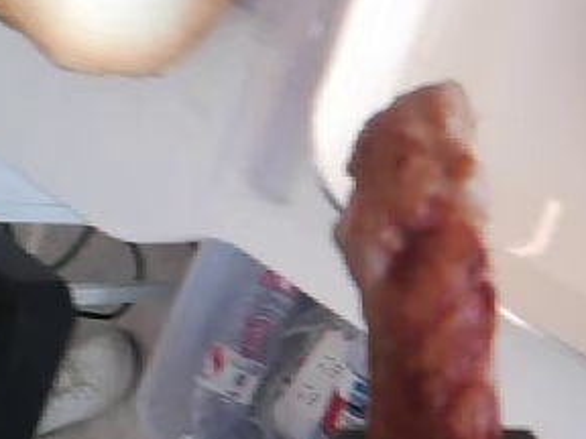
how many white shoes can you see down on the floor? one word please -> one
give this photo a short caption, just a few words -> blurry close-up of reddish-brown, meat-like item
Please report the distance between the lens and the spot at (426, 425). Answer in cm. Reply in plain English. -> The camera is 9.2 centimetres from the spot at (426, 425).
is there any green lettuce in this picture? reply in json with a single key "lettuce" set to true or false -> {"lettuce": false}
